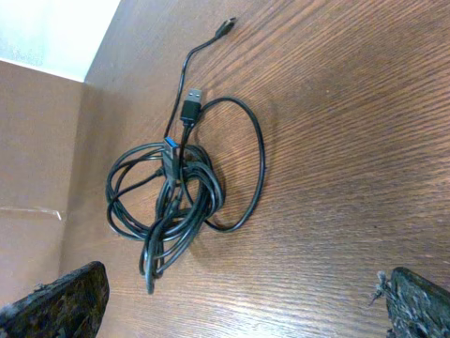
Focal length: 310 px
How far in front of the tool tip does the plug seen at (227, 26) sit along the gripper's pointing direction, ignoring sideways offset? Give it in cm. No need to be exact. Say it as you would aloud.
Twenty-one centimetres

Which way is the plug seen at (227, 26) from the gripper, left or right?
Left

